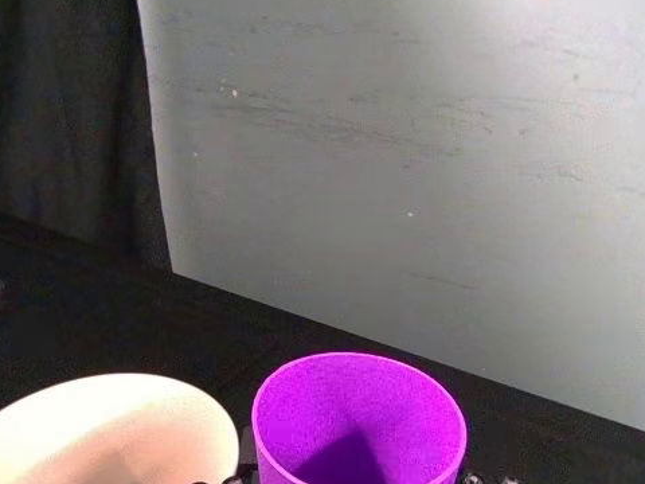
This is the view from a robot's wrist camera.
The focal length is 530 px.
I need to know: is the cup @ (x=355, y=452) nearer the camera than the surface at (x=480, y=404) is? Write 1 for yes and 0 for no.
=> 1
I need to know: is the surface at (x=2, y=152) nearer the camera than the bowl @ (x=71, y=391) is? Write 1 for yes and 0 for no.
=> 0
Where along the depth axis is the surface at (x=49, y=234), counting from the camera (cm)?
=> 71 centimeters.
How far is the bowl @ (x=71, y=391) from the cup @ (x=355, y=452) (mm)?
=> 208 millimeters.
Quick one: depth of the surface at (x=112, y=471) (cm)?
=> 31 centimeters.
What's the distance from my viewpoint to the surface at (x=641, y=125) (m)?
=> 0.61 meters.
